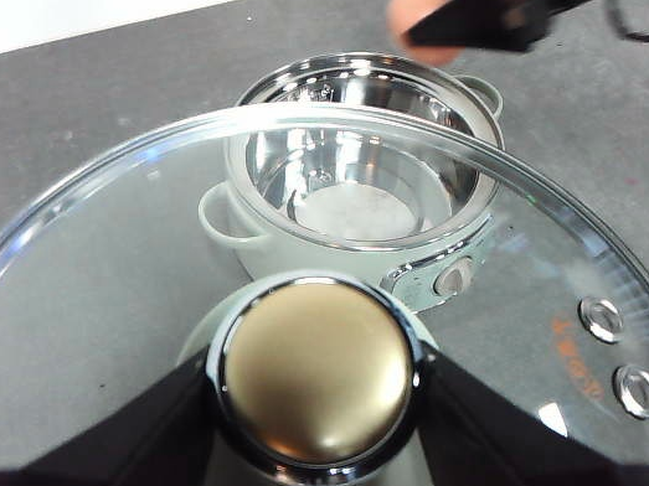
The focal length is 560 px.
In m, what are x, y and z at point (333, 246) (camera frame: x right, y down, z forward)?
(0.006, 0.002, 0.411)

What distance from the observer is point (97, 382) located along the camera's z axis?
48.3 centimetres

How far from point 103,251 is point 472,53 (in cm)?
54.0

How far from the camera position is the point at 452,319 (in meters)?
0.528

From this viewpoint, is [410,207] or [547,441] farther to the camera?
[410,207]

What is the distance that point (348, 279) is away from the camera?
0.393ft

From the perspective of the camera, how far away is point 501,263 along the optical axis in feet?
1.855

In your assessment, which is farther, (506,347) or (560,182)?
(560,182)

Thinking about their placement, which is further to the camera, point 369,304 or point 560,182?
point 560,182

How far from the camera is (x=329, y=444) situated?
0.324 ft

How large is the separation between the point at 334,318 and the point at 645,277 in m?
0.118

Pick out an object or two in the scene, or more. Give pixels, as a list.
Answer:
- glass lid (94, 284)
- egg (420, 10)

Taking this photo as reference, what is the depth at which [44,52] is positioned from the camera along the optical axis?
76.2cm

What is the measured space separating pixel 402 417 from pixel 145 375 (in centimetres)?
42.8

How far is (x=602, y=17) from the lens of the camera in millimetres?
829

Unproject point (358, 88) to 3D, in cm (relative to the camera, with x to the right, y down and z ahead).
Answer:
(3.3, -15.1, 55.3)

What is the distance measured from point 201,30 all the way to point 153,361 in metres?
0.505

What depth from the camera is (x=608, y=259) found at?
0.606 ft
